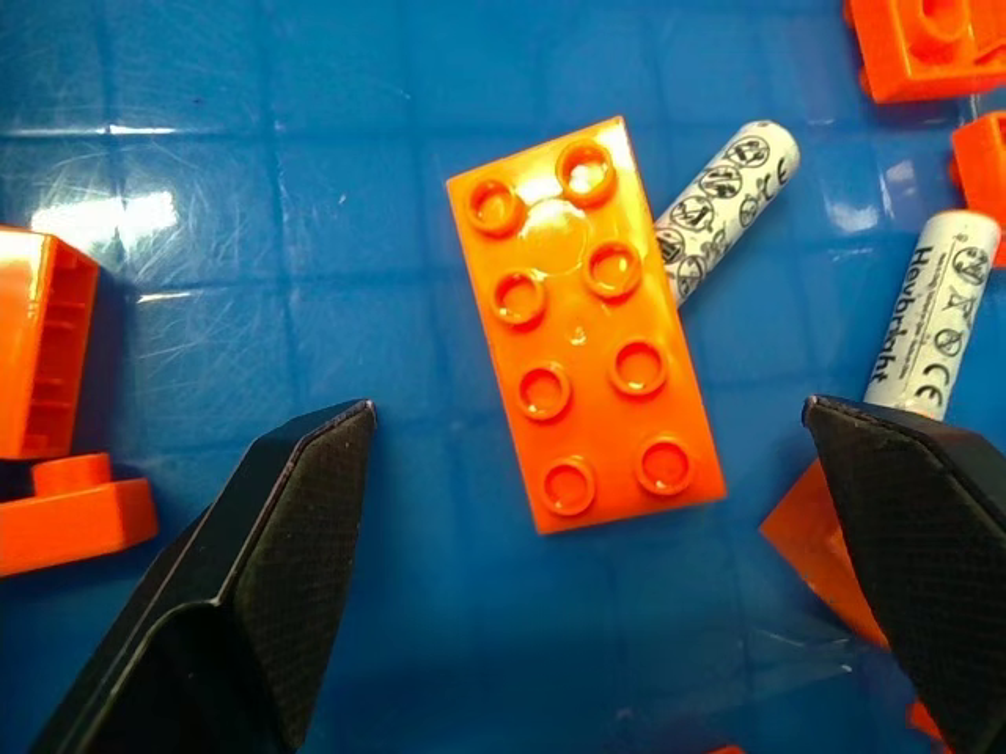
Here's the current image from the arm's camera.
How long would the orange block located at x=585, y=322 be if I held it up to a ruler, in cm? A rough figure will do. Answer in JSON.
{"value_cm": 6}
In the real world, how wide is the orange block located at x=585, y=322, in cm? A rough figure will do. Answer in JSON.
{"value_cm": 3}
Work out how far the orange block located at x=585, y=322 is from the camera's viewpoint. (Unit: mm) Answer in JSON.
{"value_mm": 98}
